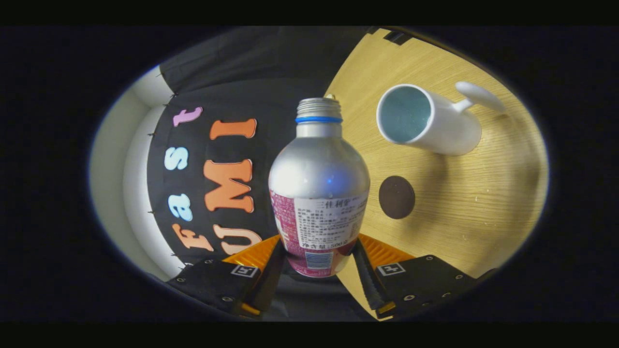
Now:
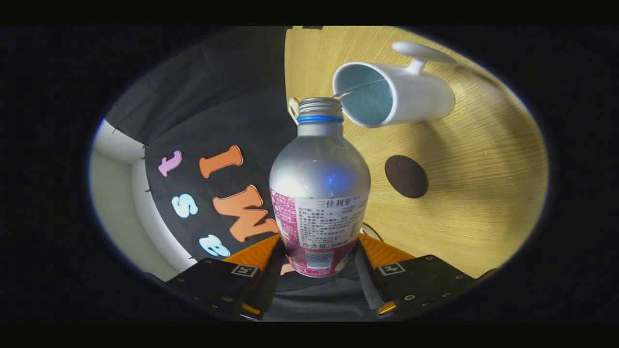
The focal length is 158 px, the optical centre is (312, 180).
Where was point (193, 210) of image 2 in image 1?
[181, 166]
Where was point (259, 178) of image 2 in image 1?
[261, 155]
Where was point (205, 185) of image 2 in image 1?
[206, 146]
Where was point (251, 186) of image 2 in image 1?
[248, 160]
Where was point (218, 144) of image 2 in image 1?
[240, 113]
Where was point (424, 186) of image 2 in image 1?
[408, 210]
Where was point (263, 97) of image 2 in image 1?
[301, 86]
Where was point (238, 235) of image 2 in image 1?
[210, 202]
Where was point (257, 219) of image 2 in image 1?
[237, 193]
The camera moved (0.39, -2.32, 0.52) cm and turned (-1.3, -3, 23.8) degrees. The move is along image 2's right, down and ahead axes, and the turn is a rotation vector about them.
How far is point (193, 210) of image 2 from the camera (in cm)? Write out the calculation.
In image 1: (181, 166)
Lens distortion: too large to triangulate
Depth by eye ≈ 56.0 cm
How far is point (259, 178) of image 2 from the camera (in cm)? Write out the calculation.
In image 1: (261, 155)
Lens distortion: small
Without the rotation = (261, 155) rotated by (1.3, 3, -23.8) degrees = (263, 173)
Shift in y = 173 - 178 = -5 px, too small to triangulate
Depth by eye ≈ 62.2 cm
